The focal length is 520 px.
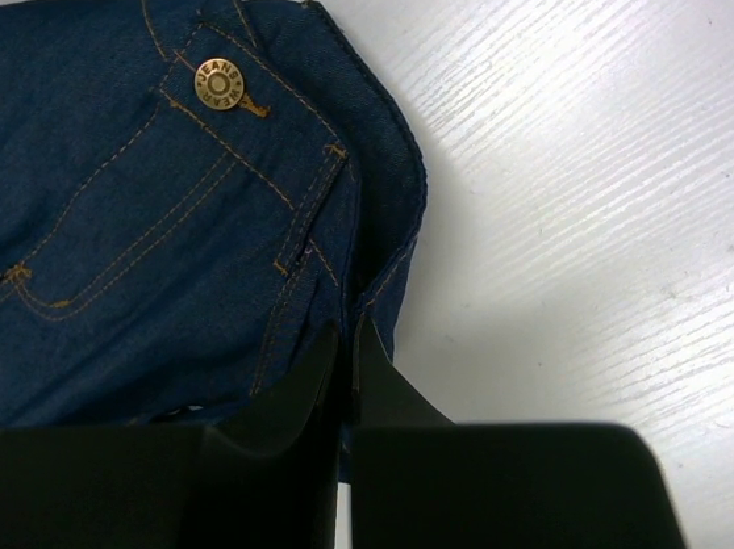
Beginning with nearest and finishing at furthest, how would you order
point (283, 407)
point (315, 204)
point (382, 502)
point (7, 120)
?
point (382, 502) < point (283, 407) < point (315, 204) < point (7, 120)

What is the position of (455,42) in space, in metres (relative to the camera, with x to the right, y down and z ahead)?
(0.036, -0.093, 0.205)

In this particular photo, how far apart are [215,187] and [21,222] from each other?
0.382ft

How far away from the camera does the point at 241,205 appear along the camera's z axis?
0.781ft

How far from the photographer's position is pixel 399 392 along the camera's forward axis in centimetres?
9.1

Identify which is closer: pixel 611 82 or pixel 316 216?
pixel 611 82

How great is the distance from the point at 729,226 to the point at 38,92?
31.0 centimetres

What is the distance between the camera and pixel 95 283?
0.263 metres

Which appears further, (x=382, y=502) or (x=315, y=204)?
(x=315, y=204)

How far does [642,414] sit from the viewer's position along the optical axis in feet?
0.682

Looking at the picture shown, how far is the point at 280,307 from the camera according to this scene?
0.784ft

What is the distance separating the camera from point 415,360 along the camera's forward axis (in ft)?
0.770

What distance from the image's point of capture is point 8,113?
0.257 metres

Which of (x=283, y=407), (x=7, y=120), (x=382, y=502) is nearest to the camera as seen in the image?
(x=382, y=502)

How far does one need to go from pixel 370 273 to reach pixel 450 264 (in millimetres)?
35

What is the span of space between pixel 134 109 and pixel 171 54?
0.105 ft

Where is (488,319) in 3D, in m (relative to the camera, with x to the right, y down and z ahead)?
(0.052, 0.019, 0.221)

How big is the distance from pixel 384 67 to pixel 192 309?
0.142 meters

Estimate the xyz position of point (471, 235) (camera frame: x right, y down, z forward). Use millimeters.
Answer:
(44, -16, 217)

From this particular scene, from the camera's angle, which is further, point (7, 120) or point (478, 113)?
point (7, 120)

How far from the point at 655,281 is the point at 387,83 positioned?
0.439ft

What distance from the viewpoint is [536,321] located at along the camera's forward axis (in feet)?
0.704

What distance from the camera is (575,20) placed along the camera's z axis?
0.625ft
